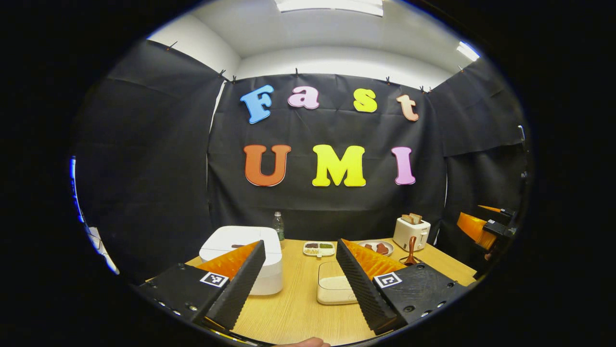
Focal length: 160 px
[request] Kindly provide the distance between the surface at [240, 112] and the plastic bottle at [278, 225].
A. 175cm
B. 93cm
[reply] B. 93cm
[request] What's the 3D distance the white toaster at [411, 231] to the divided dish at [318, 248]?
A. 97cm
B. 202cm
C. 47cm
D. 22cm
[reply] C. 47cm
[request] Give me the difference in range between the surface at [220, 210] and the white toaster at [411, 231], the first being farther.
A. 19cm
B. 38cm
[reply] B. 38cm
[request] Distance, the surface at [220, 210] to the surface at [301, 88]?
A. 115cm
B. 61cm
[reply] A. 115cm
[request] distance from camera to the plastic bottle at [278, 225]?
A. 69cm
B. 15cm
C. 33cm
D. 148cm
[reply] A. 69cm
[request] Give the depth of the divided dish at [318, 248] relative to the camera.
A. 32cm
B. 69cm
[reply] B. 69cm
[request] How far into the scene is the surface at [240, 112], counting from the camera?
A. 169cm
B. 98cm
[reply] B. 98cm
